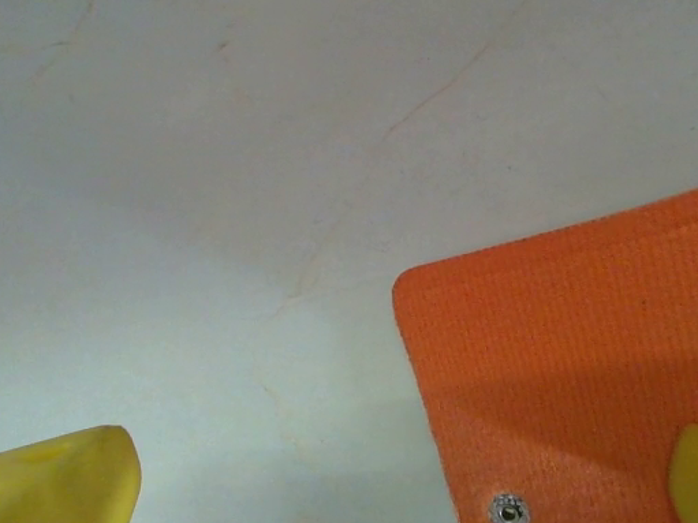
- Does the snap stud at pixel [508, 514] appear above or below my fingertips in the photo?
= below
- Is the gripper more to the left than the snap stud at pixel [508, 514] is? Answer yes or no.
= yes
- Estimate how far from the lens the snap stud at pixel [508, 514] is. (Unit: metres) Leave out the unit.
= 0.105
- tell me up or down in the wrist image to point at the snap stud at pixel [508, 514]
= down
